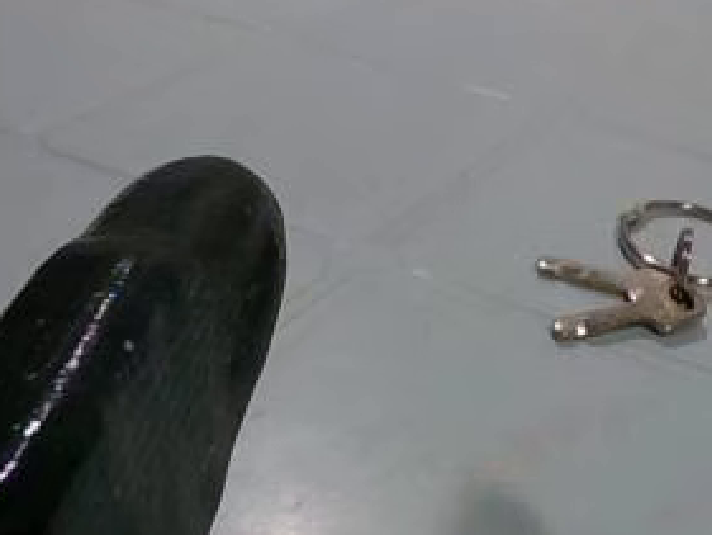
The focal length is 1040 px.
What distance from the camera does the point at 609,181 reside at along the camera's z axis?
31.5 cm

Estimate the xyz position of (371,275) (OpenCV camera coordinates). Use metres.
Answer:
(0.004, 0.001, 0.266)

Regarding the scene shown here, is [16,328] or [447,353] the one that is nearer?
[16,328]

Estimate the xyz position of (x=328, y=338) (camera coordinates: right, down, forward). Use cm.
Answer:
(-0.6, 1.6, 24.4)

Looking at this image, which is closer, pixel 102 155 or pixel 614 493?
pixel 614 493

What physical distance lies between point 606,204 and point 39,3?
23.4 cm

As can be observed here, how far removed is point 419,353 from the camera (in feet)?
0.793

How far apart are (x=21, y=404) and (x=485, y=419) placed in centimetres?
16.6

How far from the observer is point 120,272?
77 mm

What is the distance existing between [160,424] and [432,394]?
0.158m

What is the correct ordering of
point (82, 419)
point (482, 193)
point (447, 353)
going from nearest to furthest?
point (82, 419) < point (447, 353) < point (482, 193)

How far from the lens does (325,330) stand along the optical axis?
0.810ft

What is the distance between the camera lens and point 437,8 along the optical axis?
0.435 meters

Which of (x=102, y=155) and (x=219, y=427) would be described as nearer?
(x=219, y=427)

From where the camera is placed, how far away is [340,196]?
29.8 cm

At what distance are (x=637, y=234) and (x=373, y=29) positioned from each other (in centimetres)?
16.5

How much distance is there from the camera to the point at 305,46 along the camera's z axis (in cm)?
38.8

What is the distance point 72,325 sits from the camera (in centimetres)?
7.3

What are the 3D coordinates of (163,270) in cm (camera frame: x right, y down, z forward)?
(-1.4, 0.0, 7.9)

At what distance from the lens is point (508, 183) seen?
1.014 ft

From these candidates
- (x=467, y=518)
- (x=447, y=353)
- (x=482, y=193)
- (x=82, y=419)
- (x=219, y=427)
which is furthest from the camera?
(x=482, y=193)

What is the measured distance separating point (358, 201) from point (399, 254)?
0.092 feet

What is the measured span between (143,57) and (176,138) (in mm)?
64
